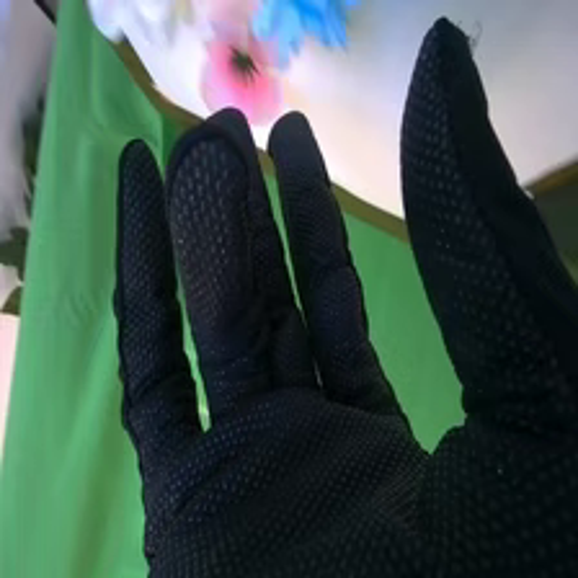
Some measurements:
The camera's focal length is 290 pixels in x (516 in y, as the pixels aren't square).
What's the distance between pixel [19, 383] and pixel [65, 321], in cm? Roughly 16.0 centimeters.
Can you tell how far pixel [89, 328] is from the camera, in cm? Roughly 69.1 centimeters from the viewpoint.
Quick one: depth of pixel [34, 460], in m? Estimated at 0.714 meters.
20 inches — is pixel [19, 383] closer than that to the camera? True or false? False
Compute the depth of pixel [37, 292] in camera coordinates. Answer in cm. It's 70.5 centimeters away.
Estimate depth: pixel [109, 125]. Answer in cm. 67.2 centimeters.
